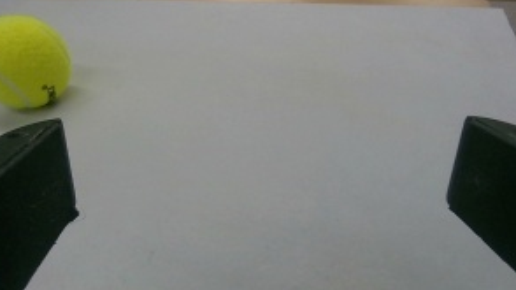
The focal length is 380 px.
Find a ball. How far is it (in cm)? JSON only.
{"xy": [21, 60], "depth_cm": 25.0}
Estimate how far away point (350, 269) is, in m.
0.153
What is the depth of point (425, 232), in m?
0.162
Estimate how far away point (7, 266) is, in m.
0.066
